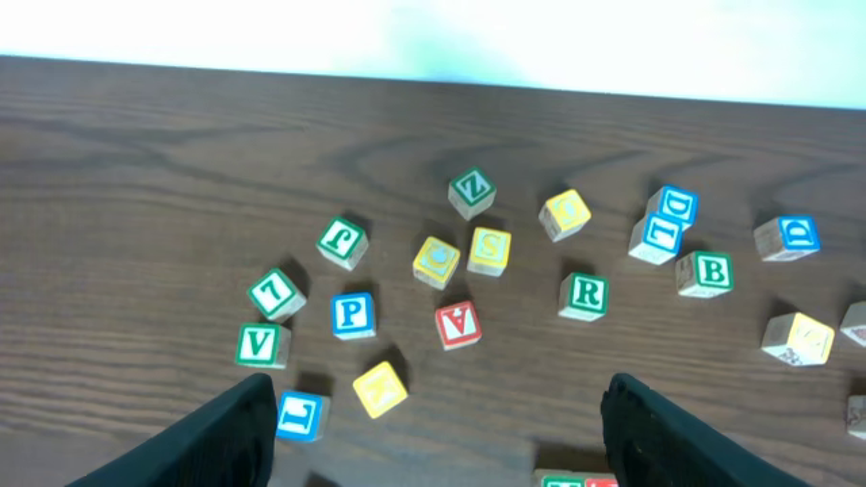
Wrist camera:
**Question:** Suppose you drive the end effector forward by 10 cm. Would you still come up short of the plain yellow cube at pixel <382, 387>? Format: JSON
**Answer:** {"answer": true}

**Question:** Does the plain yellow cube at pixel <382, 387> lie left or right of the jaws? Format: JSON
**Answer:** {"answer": "left"}

